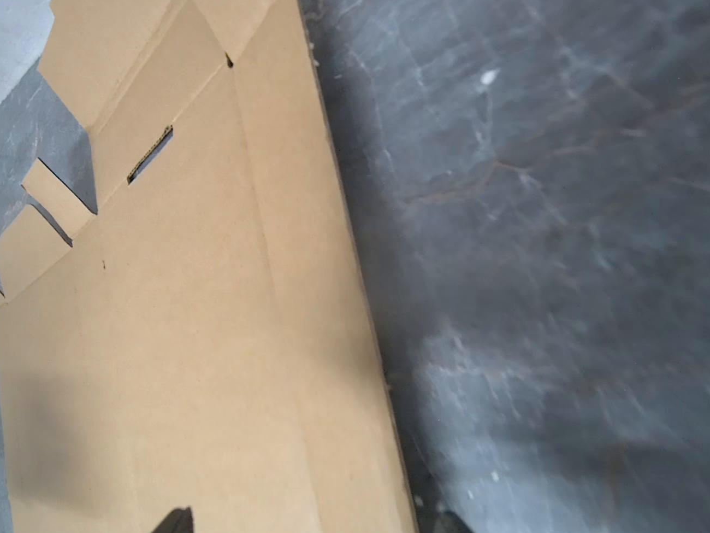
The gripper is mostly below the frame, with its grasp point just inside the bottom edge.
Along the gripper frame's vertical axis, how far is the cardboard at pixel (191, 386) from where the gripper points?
down 1.3 in
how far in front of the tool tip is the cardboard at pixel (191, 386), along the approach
~3.9 in
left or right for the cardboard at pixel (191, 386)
left
